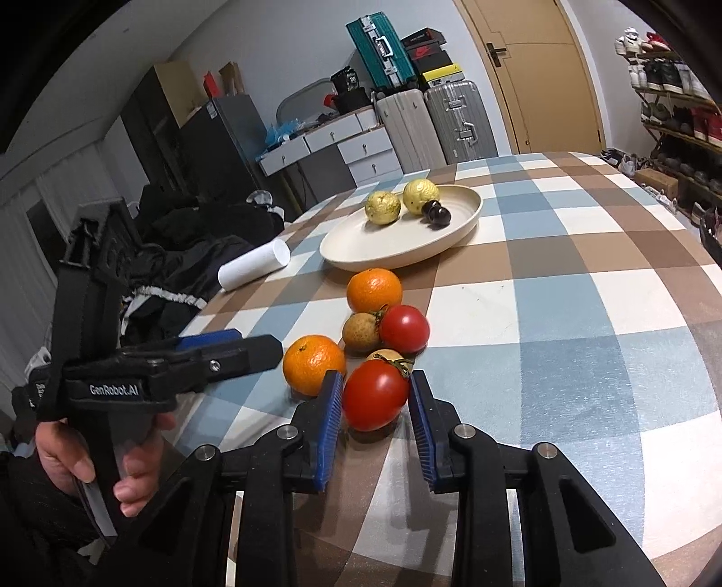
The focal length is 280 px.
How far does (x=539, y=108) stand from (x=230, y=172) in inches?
119.32

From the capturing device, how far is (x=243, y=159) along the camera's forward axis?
6.684 ft

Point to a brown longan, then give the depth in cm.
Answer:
(361, 332), 19.8 cm

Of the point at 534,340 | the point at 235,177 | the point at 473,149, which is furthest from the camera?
the point at 235,177

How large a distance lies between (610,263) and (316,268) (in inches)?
13.99

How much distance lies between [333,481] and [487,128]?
210.5 centimetres

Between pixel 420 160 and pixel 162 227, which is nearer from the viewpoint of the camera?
pixel 162 227

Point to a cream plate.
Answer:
(469, 216)

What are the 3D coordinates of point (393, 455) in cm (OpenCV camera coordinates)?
(1.1, 8.0, 13.9)

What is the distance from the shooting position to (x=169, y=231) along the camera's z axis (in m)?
0.70

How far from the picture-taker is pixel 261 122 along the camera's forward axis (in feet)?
7.42

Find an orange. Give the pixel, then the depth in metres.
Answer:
(313, 363), 0.171 metres

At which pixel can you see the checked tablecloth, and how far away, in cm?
[563, 294], 17.7 cm

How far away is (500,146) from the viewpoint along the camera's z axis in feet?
7.04

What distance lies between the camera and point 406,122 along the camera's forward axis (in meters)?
1.65

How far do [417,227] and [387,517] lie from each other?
1.068ft

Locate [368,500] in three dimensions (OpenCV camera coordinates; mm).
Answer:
(-3, 99, 121)

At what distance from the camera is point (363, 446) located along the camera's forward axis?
14.9 centimetres

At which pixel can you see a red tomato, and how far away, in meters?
(375, 394), 0.123 meters

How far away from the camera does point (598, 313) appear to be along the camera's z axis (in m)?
0.15

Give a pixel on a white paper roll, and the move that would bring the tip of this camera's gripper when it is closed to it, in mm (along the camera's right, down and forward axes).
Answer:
[254, 264], offset (-199, -114, 296)

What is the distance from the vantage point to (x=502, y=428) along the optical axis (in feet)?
0.41

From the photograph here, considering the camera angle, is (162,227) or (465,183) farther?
(162,227)
